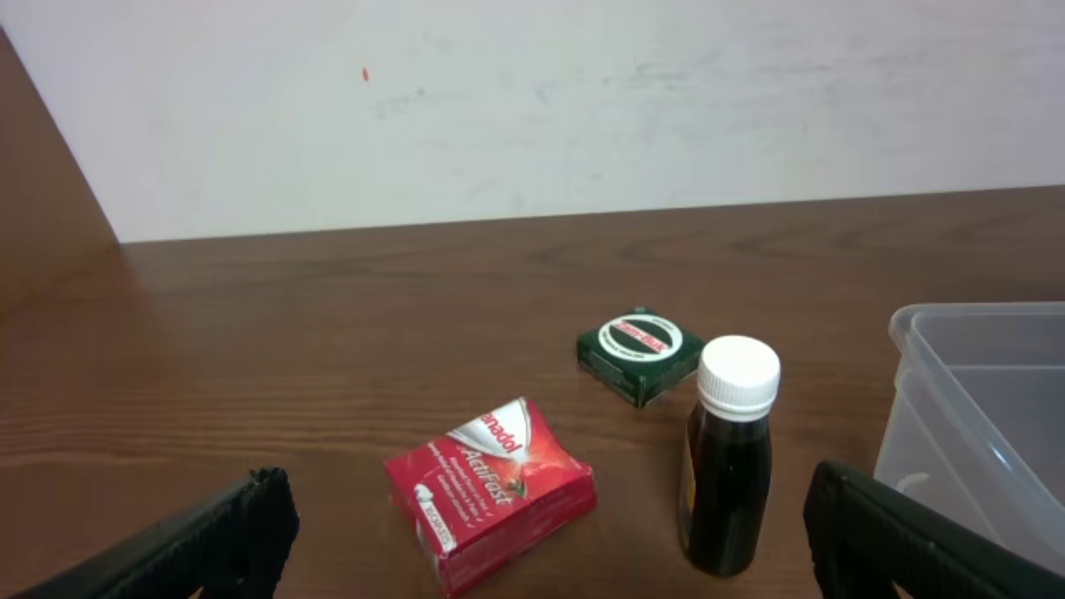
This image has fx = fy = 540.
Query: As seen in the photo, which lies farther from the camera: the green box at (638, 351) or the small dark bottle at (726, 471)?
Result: the green box
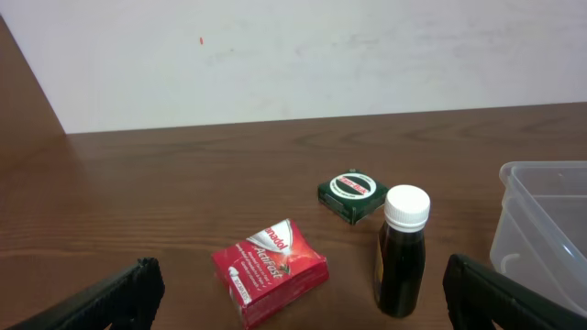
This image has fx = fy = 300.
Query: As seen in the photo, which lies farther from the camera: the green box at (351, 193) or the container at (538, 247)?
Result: the green box
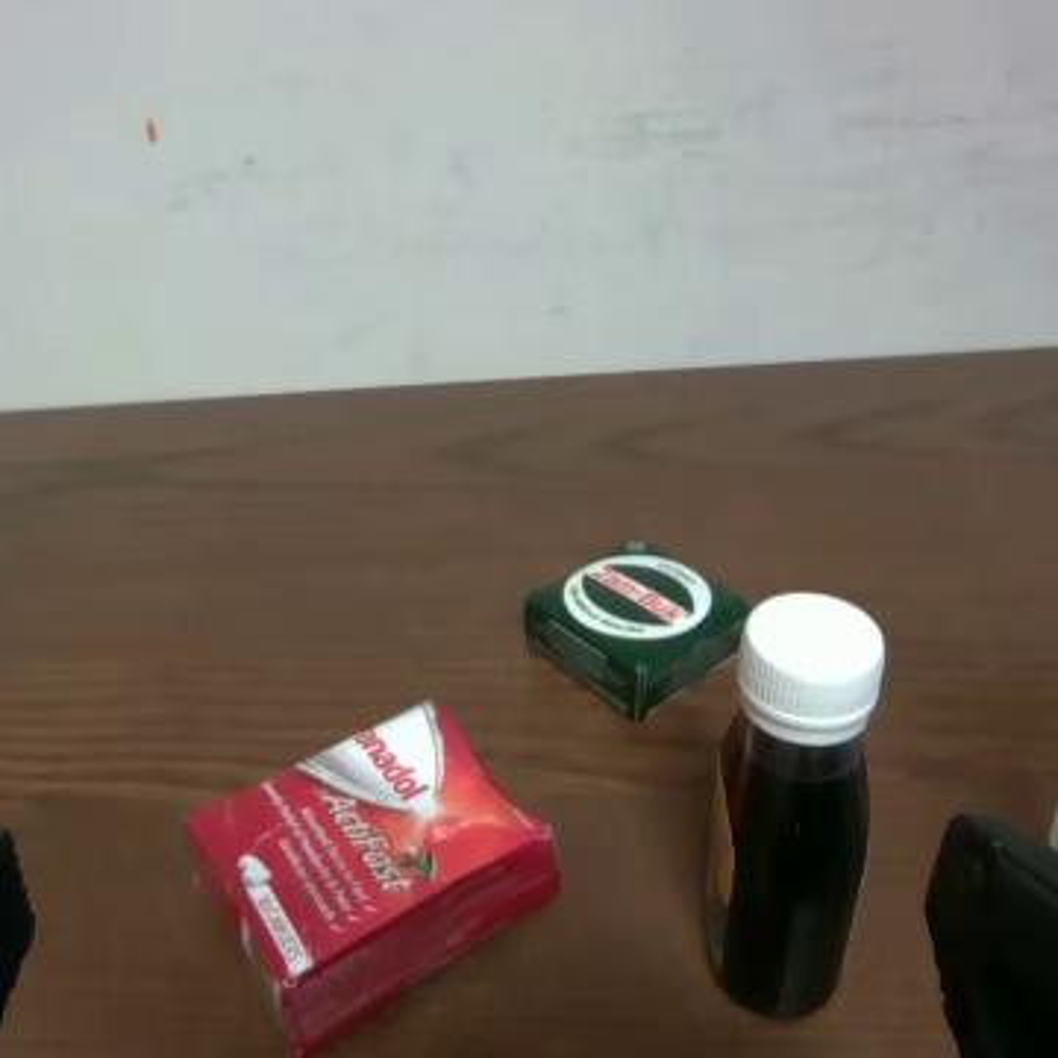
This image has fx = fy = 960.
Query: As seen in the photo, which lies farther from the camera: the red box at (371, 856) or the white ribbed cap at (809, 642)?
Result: the red box
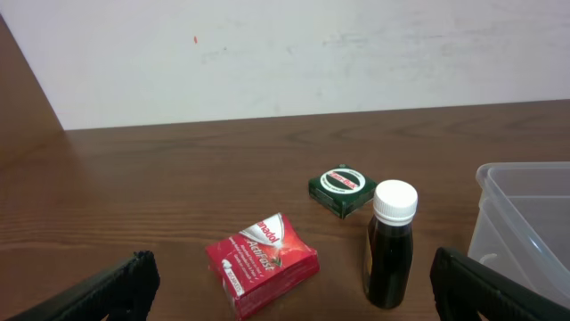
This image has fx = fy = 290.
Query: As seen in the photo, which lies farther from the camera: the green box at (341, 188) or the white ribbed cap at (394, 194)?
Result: the green box
